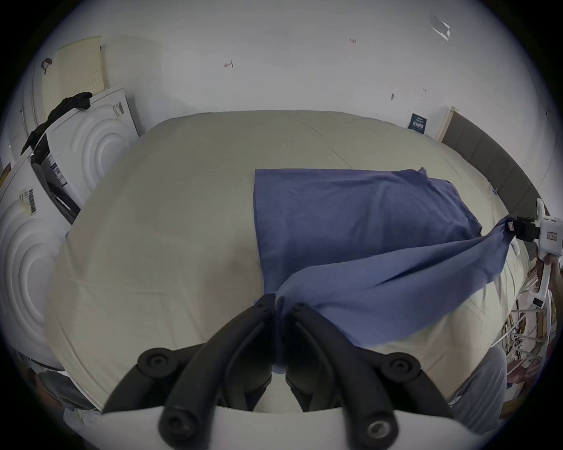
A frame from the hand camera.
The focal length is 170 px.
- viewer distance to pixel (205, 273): 0.205 metres
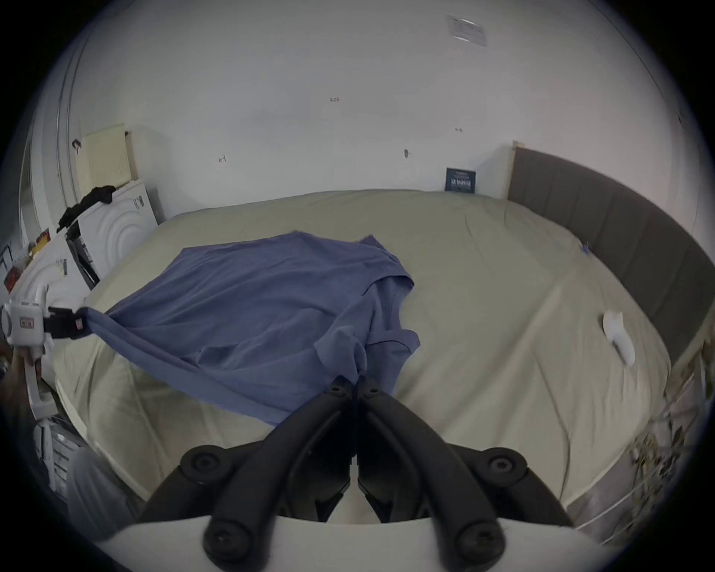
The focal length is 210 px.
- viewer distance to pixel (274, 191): 1.008 metres
